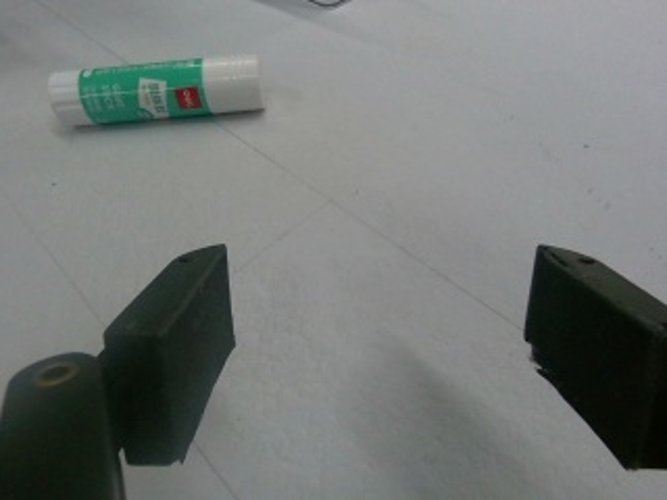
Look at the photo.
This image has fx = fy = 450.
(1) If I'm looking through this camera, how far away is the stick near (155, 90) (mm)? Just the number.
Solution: 205
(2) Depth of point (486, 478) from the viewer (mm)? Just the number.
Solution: 117
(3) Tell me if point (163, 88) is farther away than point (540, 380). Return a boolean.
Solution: true
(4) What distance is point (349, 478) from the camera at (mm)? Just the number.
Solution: 119
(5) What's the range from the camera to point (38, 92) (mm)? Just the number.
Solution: 248
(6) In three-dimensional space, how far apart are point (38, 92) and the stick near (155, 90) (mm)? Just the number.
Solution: 93
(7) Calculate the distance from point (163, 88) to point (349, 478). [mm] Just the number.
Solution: 178
